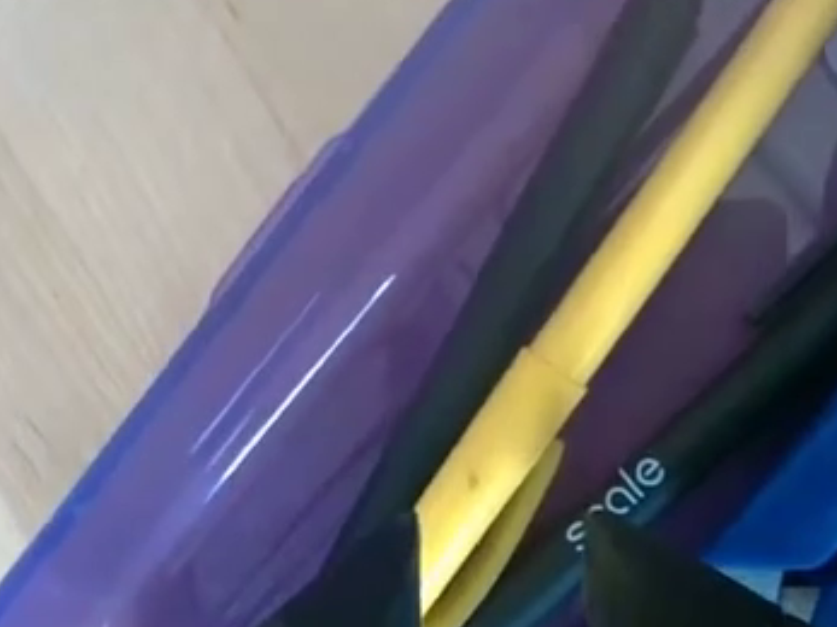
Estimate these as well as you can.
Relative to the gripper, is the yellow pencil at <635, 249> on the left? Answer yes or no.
no
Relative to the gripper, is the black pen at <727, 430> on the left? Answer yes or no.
no
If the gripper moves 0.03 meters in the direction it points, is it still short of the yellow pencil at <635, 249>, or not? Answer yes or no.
no
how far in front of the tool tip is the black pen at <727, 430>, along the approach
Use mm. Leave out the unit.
8
